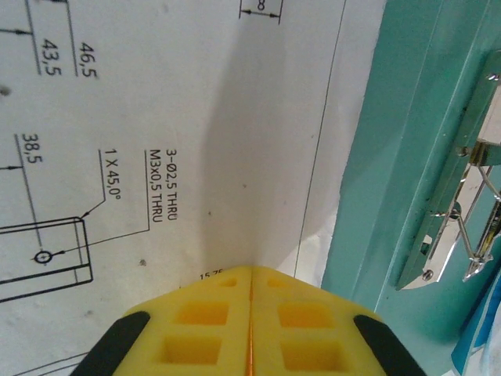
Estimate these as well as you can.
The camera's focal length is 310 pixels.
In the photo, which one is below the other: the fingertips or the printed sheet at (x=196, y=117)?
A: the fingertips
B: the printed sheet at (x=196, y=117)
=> A
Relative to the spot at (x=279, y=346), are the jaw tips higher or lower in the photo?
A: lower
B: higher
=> B
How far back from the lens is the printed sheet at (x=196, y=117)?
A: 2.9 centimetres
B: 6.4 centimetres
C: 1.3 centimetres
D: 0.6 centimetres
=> B
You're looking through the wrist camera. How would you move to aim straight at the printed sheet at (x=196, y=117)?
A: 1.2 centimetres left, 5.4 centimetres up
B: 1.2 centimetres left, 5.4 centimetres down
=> A
